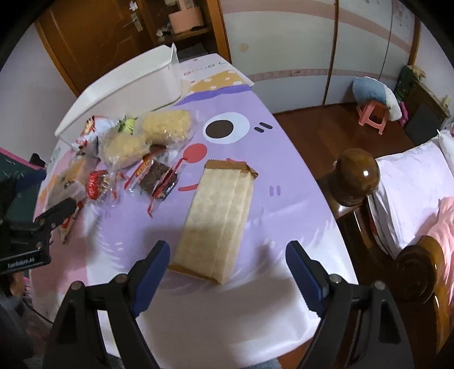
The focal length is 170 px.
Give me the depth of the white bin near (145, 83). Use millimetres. about 230 millimetres
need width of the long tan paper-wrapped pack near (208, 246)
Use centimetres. about 5.7 centimetres
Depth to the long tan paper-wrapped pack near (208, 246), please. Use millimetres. about 151 millimetres
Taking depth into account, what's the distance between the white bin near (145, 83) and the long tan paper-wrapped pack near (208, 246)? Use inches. about 11.0 inches
